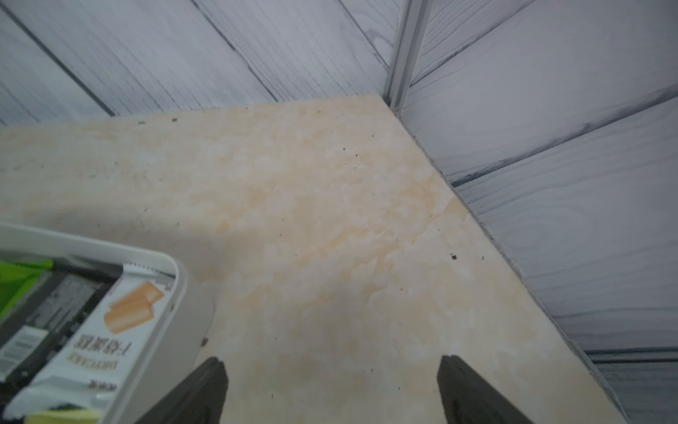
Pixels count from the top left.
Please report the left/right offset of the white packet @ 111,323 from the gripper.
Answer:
Left 13.4 centimeters.
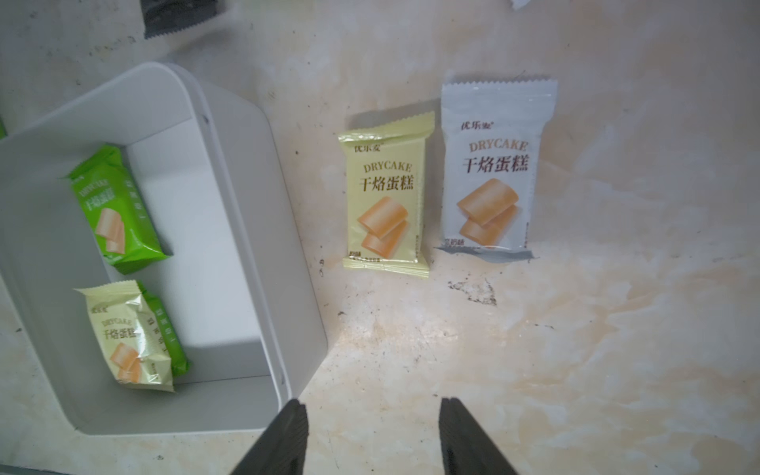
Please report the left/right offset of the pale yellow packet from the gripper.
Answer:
Left 17.8 centimeters.
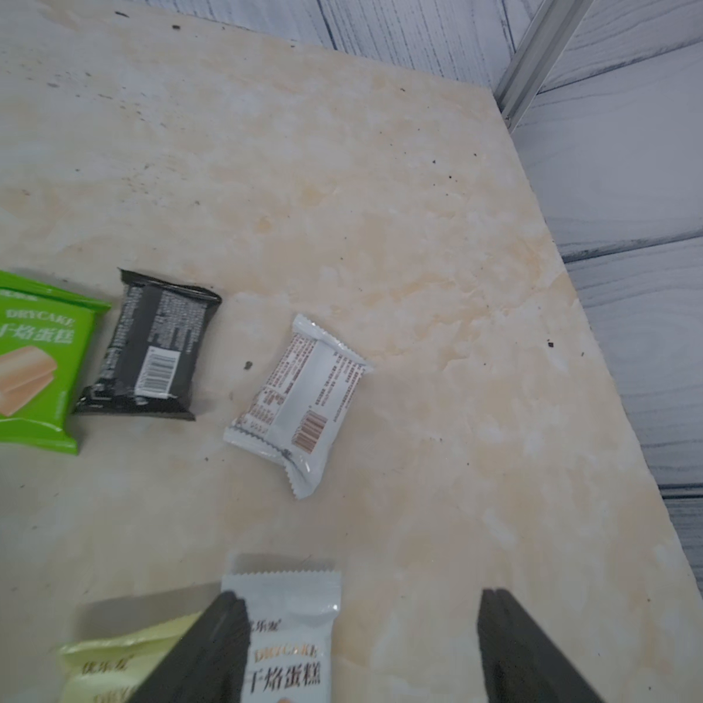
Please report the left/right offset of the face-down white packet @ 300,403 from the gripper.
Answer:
Left 3.7 centimeters.
